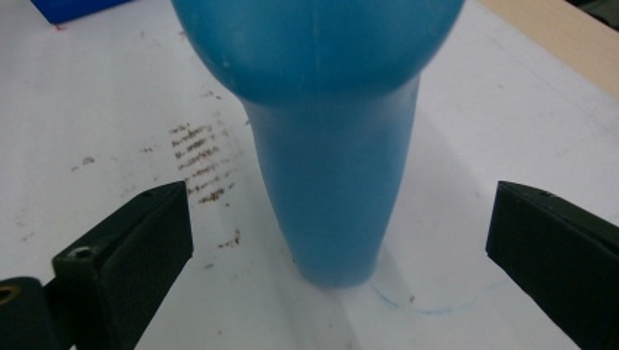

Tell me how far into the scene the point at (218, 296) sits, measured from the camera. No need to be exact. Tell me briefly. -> Estimated at 7 in.
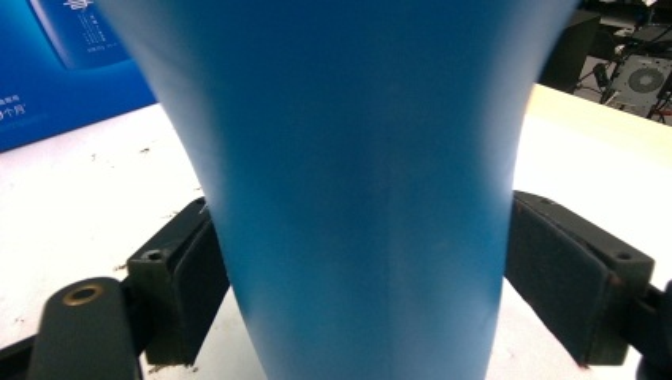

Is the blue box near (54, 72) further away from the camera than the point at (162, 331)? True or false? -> True
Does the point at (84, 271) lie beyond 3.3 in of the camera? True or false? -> True
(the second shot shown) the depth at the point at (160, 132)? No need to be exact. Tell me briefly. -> 11 in, roughly.
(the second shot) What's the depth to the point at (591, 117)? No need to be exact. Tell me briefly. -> Around 10 in.
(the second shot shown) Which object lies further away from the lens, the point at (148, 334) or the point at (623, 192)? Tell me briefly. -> The farther one is the point at (623, 192).
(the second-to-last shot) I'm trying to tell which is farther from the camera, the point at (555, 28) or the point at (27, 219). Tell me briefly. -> It's the point at (555, 28).
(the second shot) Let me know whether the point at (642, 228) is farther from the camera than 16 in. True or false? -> False
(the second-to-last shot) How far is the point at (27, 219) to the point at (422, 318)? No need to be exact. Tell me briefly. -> About 10 in.
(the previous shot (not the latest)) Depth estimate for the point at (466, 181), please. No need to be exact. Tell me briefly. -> Estimated at 7 in.
